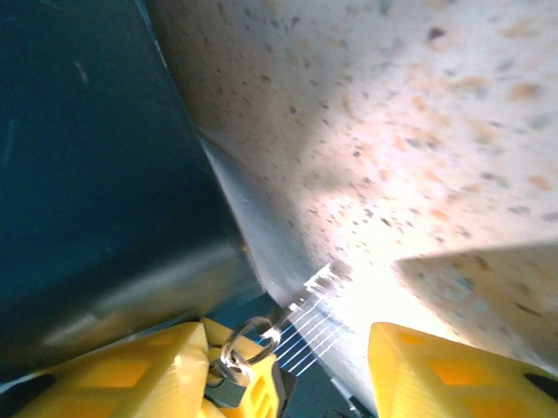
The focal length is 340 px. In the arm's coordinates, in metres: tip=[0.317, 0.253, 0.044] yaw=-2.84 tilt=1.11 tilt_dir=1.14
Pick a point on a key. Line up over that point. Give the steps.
Key: pixel (227, 387)
Going straight down, the gripper lands at: (379, 263)
Offset right in the picture: about 0.001 m
Offset up in the picture: about -0.011 m
Picture right, in the arm's axes = (cos(yaw), sin(yaw)) = (cos(-2.84), sin(-2.84)) = (-0.955, -0.297)
Picture up, in the arm's axes = (-sin(yaw), cos(yaw)) = (0.297, -0.955)
Move = offset right * picture right + offset up * picture up = 0.001 * (-0.955, -0.297) + (-0.011) * (0.297, -0.955) = (-0.004, 0.010) m
Target = tip + move = (0.317, 0.253) + (-0.004, 0.010) = (0.313, 0.263) m
Length of the move = sqrt((-0.004)^2 + 0.010^2) = 0.011 m
Lined up to begin with (within 0.02 m)? 0.011 < 0.02, so yes
